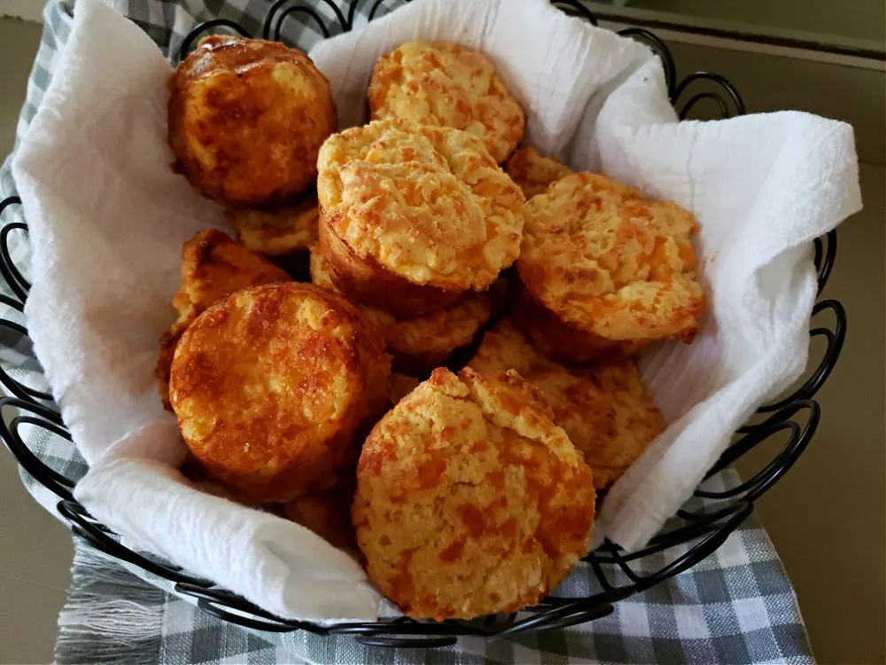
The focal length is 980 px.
A grasp on the golden brown biscuit located at (470, 497) requires a jaw opening of about 7.3 centimetres.
